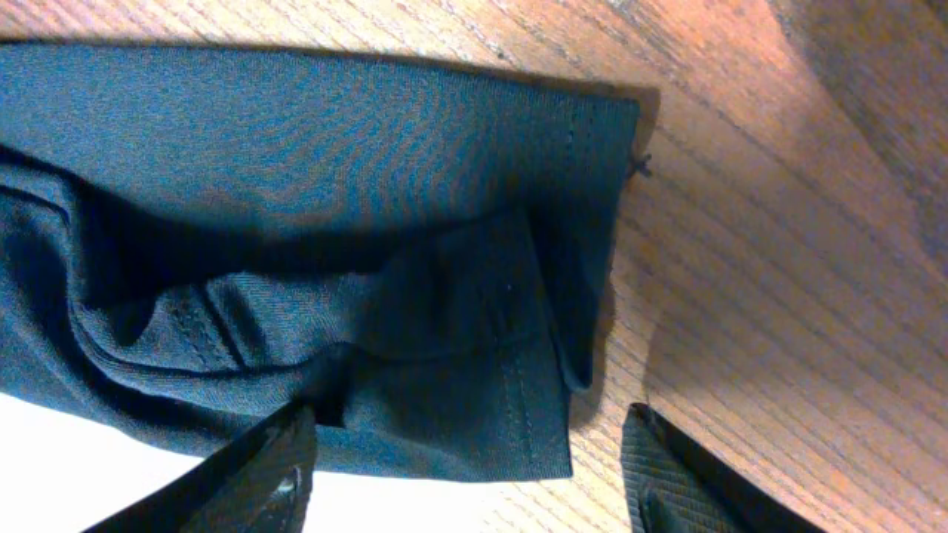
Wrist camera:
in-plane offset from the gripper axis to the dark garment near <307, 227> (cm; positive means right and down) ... (-3.4, -3.6)
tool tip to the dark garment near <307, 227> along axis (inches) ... 0.9
